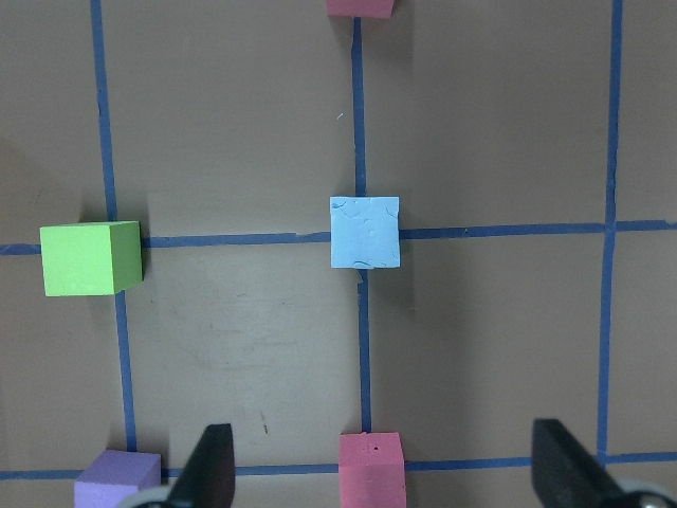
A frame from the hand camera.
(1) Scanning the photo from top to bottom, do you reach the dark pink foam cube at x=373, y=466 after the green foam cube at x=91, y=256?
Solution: yes
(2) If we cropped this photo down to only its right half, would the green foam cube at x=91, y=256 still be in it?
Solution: no
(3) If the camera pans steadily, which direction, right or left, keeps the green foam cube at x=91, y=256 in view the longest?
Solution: left
